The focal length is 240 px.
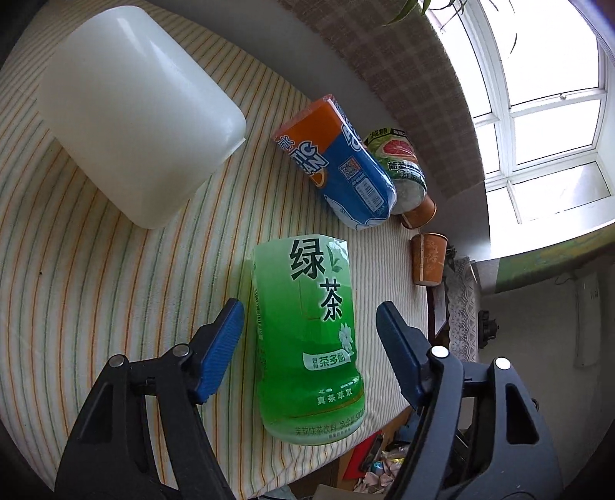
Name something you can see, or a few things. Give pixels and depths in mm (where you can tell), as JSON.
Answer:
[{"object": "white plastic container", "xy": [135, 115], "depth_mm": 54}, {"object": "green tea bottle-cup", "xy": [308, 339], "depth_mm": 111}, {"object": "blue-orange cut bottle", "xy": [338, 162], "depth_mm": 182}, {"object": "striped tablecloth", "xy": [96, 289]}, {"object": "grapefruit-label cut bottle", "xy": [400, 165], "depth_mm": 255}]

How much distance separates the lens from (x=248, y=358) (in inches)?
5.42

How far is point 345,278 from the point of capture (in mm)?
128

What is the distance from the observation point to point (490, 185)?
1531 mm

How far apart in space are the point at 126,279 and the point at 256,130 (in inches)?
6.11

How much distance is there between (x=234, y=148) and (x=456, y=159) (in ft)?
1.572

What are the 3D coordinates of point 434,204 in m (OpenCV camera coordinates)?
(0.218, -0.068, 0.366)

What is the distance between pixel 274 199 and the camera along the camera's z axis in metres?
0.186

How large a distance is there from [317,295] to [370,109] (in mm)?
322

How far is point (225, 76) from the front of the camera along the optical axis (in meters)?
0.168

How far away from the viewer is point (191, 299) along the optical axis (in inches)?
4.71

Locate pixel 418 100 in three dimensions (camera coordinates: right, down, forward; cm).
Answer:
(16.8, -21.9, 28.6)

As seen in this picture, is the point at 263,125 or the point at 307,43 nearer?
the point at 263,125

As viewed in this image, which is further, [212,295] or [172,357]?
[212,295]

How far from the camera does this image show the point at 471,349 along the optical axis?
2.842ft

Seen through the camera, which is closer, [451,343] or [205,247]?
[205,247]

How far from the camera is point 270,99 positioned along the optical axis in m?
0.207

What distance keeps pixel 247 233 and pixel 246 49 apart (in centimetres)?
24.9
